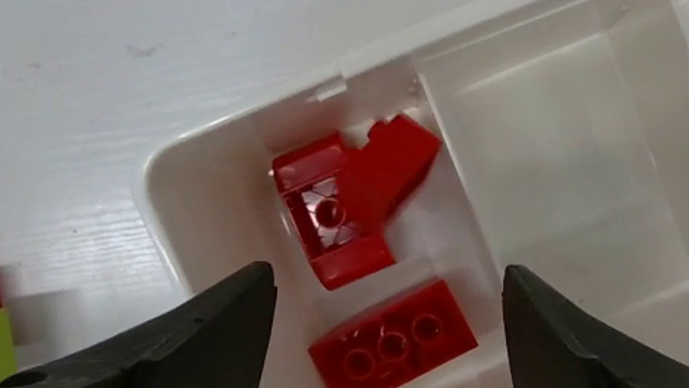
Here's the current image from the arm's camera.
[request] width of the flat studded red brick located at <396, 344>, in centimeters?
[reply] Just about 3.3 centimeters.
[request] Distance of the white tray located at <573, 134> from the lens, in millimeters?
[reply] Approximately 255 millimeters.
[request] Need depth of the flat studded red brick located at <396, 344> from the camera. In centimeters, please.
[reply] It's roughly 23.9 centimeters from the lens.
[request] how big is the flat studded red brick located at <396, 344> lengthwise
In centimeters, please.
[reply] It measures roughly 6.4 centimeters.
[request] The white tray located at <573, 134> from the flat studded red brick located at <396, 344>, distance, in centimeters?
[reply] They're about 11.9 centimeters apart.
